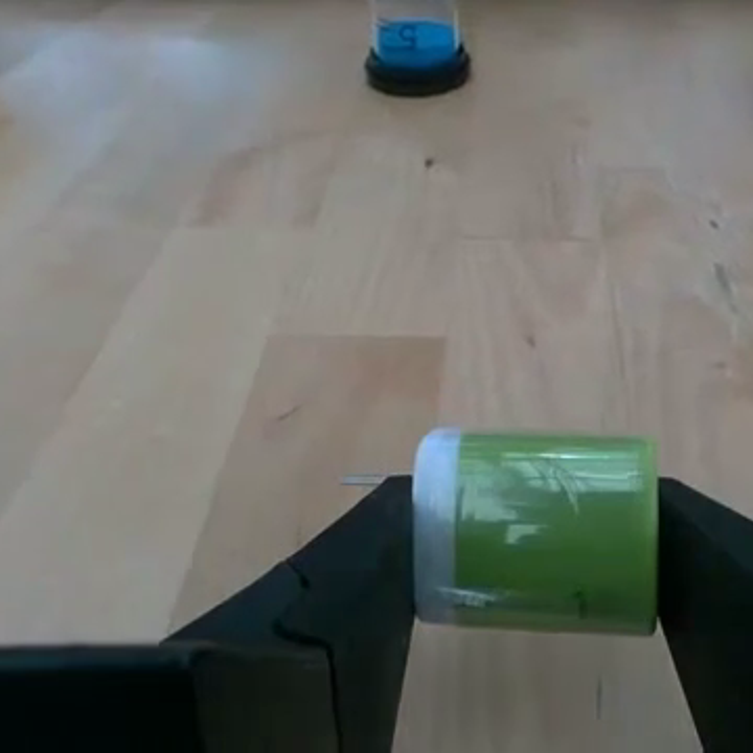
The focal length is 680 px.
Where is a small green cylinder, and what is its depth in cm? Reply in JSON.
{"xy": [549, 530], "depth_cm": 8.5}
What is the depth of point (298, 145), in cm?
25.7
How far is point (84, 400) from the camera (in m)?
0.171
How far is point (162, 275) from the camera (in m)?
0.205
